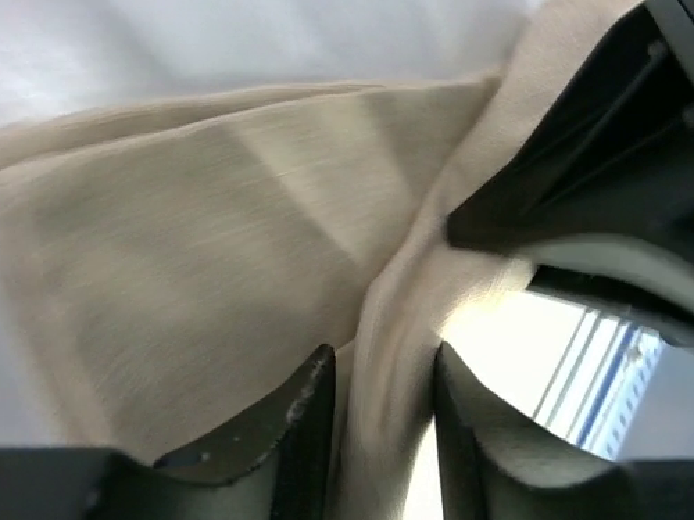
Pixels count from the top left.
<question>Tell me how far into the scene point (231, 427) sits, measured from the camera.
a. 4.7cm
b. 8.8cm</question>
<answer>b.</answer>
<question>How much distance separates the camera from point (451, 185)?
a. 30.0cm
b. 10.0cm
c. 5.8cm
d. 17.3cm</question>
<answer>d.</answer>
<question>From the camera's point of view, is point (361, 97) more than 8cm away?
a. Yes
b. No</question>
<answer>a.</answer>
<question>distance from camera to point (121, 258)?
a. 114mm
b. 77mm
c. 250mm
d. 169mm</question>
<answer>a.</answer>
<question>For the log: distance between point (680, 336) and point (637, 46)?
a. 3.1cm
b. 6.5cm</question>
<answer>b.</answer>
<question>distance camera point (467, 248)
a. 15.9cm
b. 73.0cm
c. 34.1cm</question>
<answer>a.</answer>
